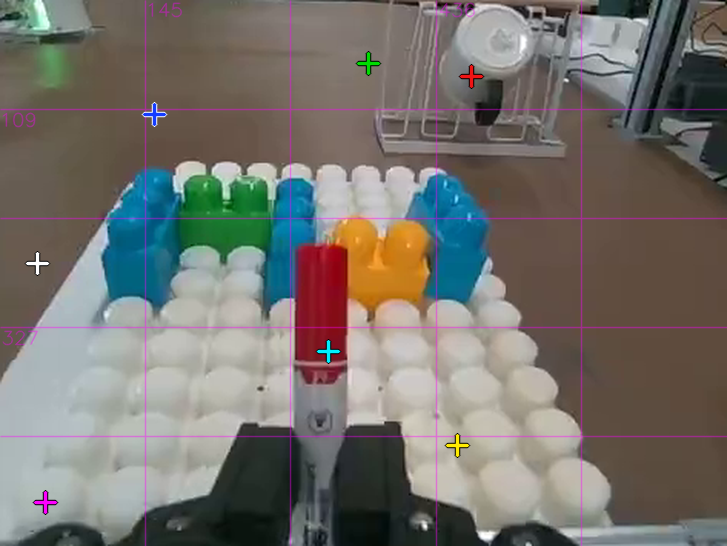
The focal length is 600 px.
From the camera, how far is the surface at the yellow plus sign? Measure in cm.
27.4 cm
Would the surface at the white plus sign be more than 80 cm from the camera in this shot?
No
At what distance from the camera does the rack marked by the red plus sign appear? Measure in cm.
65.0 cm
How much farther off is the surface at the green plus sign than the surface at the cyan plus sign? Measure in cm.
97.1 cm
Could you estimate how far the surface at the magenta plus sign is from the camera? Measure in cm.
23.2 cm
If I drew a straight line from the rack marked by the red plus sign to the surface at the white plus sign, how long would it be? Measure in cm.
46.8 cm
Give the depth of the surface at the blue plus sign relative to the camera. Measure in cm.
76.3 cm
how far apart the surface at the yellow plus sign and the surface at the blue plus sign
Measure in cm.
64.7 cm
